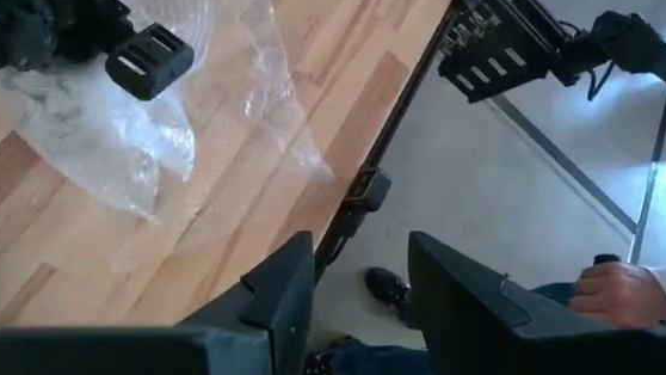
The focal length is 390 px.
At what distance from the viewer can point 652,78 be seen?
90.11 inches

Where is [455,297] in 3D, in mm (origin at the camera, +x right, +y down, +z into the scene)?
(24, 22, 76)

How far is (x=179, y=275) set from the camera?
39.4 cm

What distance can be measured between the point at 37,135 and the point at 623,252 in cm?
240.6

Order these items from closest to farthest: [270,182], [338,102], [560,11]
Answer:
[270,182]
[338,102]
[560,11]

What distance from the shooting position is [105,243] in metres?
0.369

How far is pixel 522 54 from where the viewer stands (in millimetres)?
682

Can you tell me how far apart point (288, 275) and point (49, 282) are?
0.374 m

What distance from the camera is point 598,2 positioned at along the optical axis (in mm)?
2148

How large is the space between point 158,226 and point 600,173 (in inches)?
86.81

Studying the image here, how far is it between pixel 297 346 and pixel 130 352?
5.4cm

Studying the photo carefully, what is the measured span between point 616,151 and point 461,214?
45.18 inches

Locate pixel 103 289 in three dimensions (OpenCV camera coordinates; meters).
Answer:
(-0.219, 0.097, 0.364)

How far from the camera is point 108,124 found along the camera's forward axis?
1.258 feet

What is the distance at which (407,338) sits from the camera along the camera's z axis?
139.3 cm

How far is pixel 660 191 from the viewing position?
7.128ft

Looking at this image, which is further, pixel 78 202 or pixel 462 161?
pixel 462 161

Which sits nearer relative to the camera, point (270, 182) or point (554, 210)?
point (270, 182)

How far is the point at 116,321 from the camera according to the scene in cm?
36.5

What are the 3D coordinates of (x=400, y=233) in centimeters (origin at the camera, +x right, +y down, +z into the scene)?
(24.8, 16.9, 143.0)

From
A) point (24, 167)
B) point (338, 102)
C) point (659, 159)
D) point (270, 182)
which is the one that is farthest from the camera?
point (659, 159)

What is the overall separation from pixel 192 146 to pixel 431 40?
390mm

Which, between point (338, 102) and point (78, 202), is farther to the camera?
point (338, 102)
